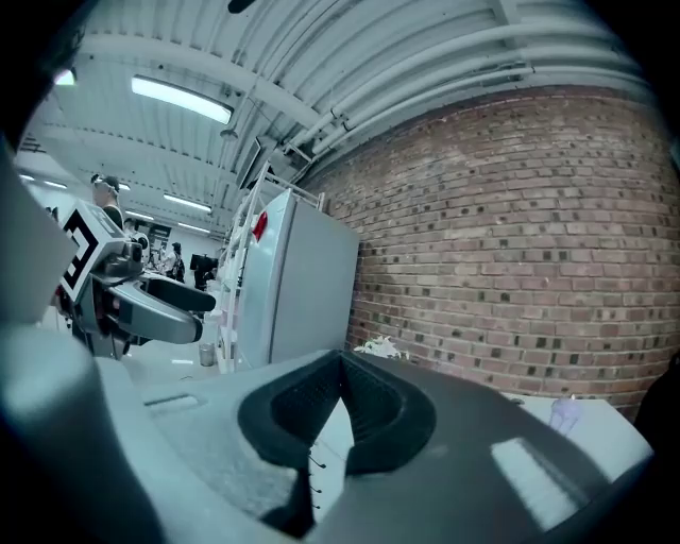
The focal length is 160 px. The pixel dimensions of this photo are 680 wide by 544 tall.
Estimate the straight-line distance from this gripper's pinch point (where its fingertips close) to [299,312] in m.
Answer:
0.689

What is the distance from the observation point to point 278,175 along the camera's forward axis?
6.554ft

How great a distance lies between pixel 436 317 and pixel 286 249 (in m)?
0.788

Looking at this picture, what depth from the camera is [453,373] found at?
1.918 feet

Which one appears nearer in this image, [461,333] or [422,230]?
[461,333]

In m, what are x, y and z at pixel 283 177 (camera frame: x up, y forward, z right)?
(1.399, 2.099, -0.800)

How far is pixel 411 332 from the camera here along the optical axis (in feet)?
2.558

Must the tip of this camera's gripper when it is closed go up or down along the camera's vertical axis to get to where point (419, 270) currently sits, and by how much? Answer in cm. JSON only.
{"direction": "up", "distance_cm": 6.7}

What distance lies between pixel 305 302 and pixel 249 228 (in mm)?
722

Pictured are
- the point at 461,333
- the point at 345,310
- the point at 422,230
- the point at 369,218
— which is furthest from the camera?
the point at 369,218

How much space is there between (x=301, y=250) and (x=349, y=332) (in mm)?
665

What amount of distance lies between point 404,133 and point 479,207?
0.911 metres

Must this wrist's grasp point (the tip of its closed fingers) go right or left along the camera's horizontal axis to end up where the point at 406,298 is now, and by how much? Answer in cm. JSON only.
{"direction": "right", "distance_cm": 38.6}

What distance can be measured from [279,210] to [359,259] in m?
0.635

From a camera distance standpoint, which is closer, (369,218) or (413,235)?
(413,235)

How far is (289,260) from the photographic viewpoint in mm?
714

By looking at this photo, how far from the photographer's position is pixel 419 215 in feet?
2.820

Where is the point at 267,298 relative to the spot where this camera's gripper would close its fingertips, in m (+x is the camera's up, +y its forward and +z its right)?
(-0.053, 0.540, -0.292)

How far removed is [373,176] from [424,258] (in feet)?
2.673

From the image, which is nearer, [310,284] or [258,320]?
[258,320]

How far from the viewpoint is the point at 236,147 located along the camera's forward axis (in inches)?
72.33

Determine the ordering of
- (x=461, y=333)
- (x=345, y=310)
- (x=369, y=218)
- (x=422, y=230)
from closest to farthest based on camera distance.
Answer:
(x=461, y=333) < (x=422, y=230) < (x=345, y=310) < (x=369, y=218)

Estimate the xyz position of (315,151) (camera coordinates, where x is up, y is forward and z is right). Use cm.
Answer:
(132.3, 149.6, -24.5)

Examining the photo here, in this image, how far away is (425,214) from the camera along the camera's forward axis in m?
0.831

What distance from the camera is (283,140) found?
1.754 metres

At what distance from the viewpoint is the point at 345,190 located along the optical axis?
140.2 cm

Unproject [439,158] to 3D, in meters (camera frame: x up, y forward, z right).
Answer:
(0.722, 0.791, 0.642)
